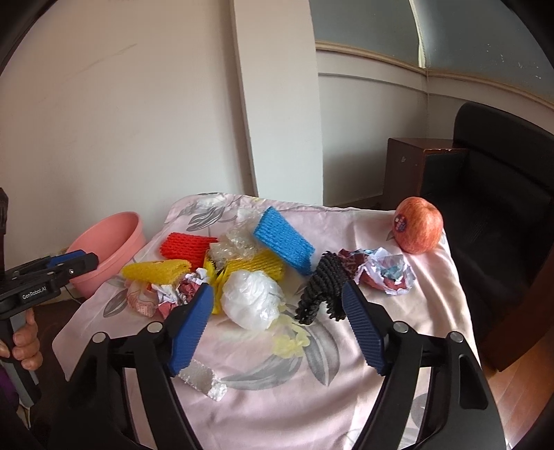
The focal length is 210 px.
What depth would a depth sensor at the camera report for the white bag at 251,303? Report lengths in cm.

18.5 cm

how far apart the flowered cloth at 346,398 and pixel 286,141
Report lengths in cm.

75.0 cm

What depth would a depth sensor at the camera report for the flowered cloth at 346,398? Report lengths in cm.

13.3 cm

